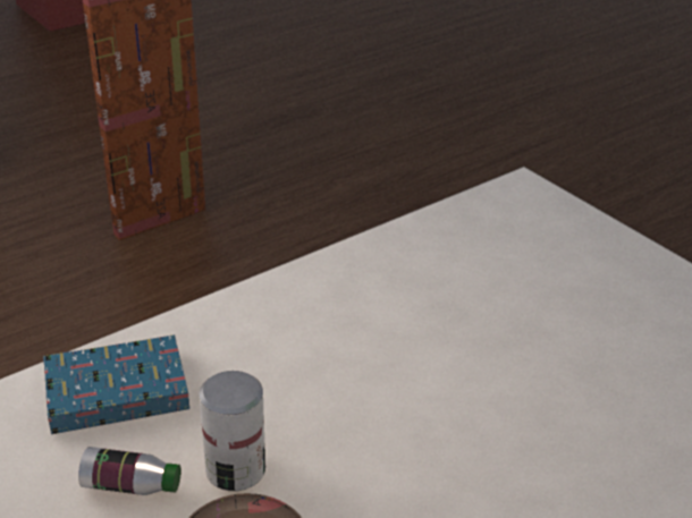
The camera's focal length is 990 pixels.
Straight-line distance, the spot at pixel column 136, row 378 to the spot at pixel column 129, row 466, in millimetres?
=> 152
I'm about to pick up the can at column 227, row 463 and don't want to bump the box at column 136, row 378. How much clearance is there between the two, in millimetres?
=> 80
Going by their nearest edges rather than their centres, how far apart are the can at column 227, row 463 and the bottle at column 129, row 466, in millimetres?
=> 26
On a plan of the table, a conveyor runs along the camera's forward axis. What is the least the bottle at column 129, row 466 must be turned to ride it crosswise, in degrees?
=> 8
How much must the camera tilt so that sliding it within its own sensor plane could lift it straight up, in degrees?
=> 35
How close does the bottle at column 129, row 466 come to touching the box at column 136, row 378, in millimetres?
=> 61
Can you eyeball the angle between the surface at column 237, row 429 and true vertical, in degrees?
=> 0
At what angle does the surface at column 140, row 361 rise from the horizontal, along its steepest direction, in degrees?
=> 0
